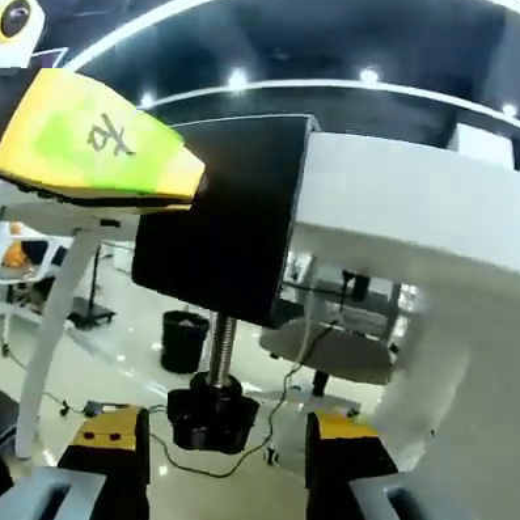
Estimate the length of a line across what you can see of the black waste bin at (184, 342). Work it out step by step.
Actual span ≈ 22.2 cm
Opposite edges: (161, 341), (203, 343)
Apparent span = √((203 − 161)² + (343 − 341)²) = 42 px
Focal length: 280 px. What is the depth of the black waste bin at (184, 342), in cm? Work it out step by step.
Distance from the camera = focal length × actual span ÷ apparent span = 280 × 22.2 ÷ 42 = 148.0 cm
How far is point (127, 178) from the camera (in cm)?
4.9
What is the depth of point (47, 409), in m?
0.79
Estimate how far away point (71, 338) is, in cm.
143.5
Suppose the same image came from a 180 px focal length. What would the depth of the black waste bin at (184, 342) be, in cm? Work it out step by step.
Distance from the camera = focal length × actual span ÷ apparent span = 180 × 22.2 ÷ 42 = 95.1 cm
